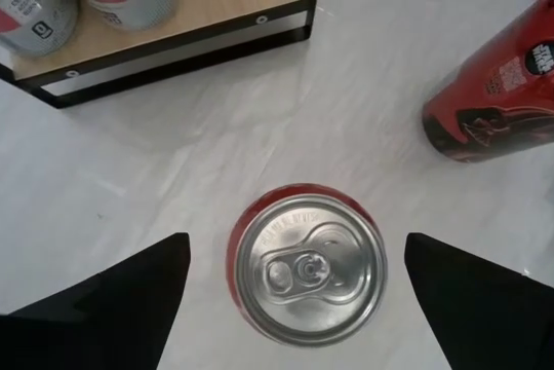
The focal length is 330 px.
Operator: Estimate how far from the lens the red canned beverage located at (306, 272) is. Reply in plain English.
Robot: Approximately 11.6 centimetres.
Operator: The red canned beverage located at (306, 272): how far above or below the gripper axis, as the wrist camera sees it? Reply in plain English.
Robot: 1.2 centimetres down relative to the gripper axis.
